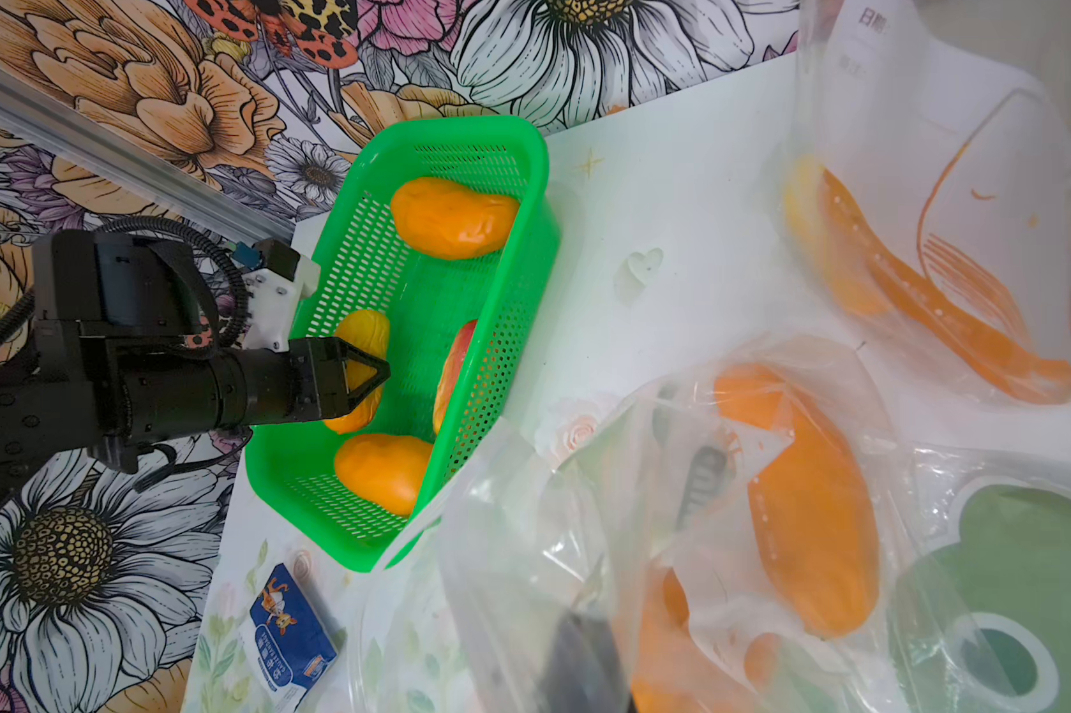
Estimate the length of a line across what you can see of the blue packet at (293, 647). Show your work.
Actual span: about 8.1 cm
Edges: (253, 658), (329, 638)
Apparent span = sqrt((329 - 253)^2 + (658 - 638)^2) = 79 px
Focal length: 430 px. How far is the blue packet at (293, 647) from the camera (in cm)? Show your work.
Distance from the camera = focal length * actual span / apparent span = 430 * 8.1 / 79 = 44.1 cm
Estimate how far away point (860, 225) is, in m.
0.217
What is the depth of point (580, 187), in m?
0.441
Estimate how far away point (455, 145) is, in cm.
41.2
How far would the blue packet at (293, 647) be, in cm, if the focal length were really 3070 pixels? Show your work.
Distance from the camera = focal length * actual span / apparent span = 3070 * 8.1 / 79 = 314.8 cm
